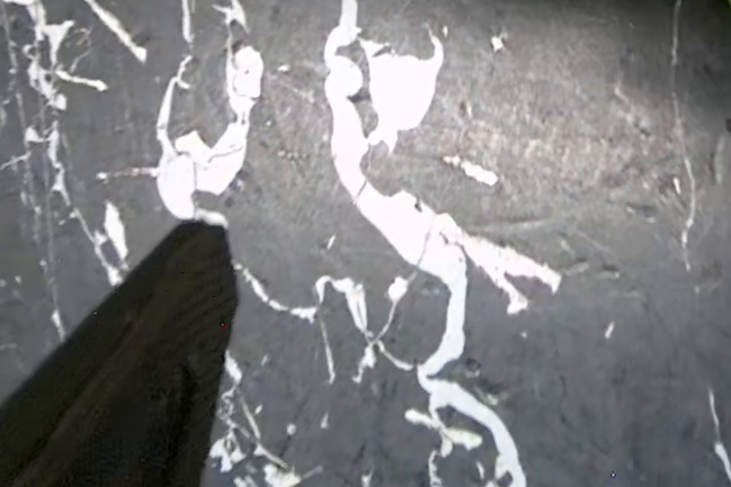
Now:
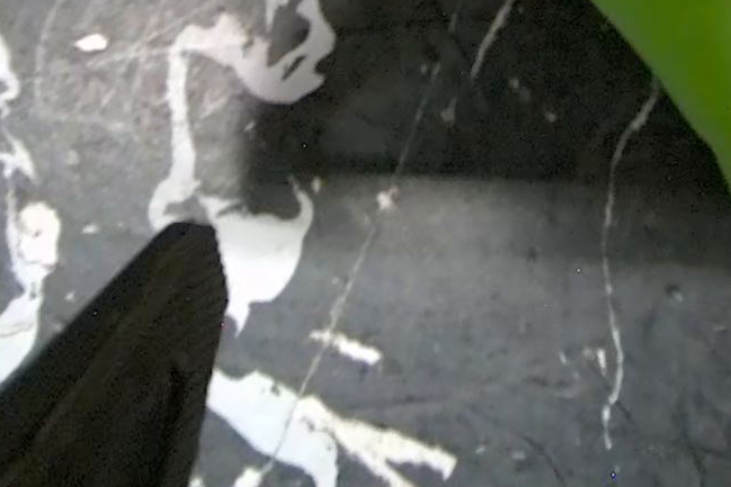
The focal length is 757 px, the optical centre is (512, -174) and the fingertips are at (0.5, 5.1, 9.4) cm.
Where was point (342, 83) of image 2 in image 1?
out of view
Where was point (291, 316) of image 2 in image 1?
[429, 141]
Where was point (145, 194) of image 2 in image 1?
[323, 39]
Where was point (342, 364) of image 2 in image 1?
[469, 185]
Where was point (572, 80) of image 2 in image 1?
out of view
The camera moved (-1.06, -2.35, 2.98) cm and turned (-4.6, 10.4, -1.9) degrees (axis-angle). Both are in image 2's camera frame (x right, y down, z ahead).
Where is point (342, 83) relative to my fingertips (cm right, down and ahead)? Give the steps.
Same point in image 1: out of view, so can't triangulate
Depth by eye ≈ 10.1 cm
Right of the camera ≈ -2.3 cm
Down from the camera ≈ 3.2 cm
Offset = (right, down, depth) − fingertips = (-2.3, 3.2, 10.1) − (0.5, 5.1, 9.4) = (-2.8, -1.9, 0.7) cm
Would the fingertips close on that exact spot? maybe
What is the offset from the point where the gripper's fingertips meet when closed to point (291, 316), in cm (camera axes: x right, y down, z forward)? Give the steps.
Same point in image 1: (429, 141)
Lens distortion: small
With the camera's turn undone = (429, 141) rotated by (4.6, -10.4, 1.9) degrees = (281, 77)
Shift in y = 77 − 316 = -239 px
Pixels from centre = 77 − (-174) = 251 px
Depth = (focal length × move down − pixels from centre × move ahead) / shift = (757 × (-2.35) − 251 × 2.98) / (-239) = (-1778.95 − 747.98) / (-239) = -2526.93 / (-239) = 10.6 cm
Right of the camera ≈ -3.1 cm
Down from the camera ≈ 6.4 cm
Offset = (right, down, depth) − fingertips = (-3.1, 6.4, 10.6) − (0.5, 5.1, 9.4) = (-3.6, 1.3, 1.2) cm
Would the fingertips close on that exact spot? maybe
